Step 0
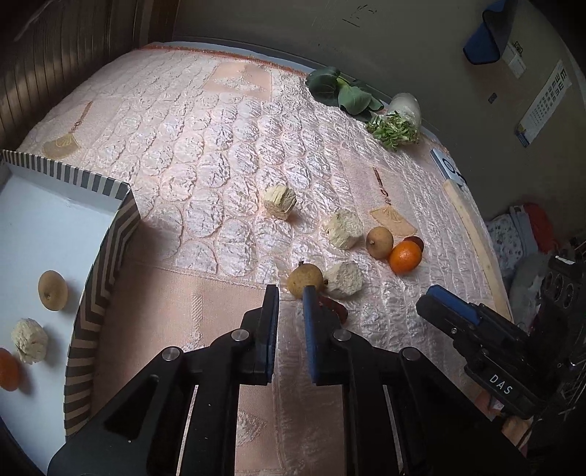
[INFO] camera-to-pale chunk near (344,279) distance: 16 cm
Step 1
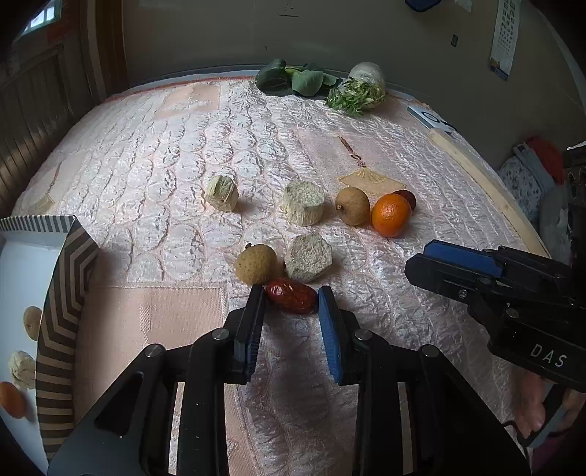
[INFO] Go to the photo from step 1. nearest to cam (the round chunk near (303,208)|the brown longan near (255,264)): the brown longan
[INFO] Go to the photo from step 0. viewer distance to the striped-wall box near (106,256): 9 cm
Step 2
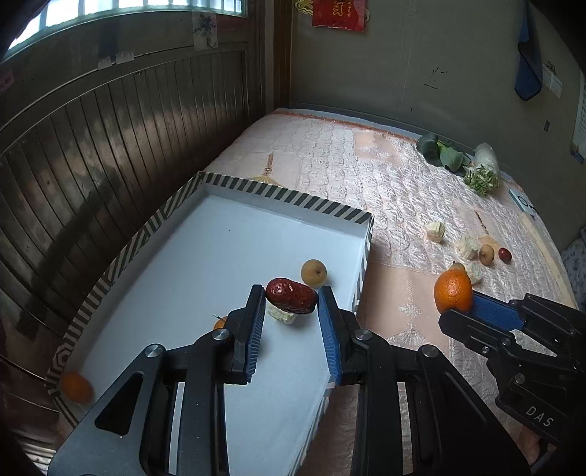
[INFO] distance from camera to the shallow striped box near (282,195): 25 cm
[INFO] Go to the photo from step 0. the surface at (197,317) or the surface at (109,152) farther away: the surface at (109,152)
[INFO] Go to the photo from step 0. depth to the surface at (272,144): 22 cm
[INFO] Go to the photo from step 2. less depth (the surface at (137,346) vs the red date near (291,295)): the red date near (291,295)
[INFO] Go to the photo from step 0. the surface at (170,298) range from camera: 12 cm
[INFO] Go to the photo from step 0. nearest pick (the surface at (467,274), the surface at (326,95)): the surface at (467,274)
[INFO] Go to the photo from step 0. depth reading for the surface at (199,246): 15 cm
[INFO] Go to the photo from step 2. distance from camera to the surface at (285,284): 12 cm
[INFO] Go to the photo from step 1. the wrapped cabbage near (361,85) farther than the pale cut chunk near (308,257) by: 14 cm
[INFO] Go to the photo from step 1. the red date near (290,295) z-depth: 12 cm
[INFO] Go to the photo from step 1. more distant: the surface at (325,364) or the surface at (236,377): the surface at (325,364)
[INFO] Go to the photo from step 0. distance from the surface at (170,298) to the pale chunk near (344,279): 12 cm
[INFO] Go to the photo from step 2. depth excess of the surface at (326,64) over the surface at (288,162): 19 cm
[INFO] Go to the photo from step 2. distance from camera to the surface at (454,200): 33 cm
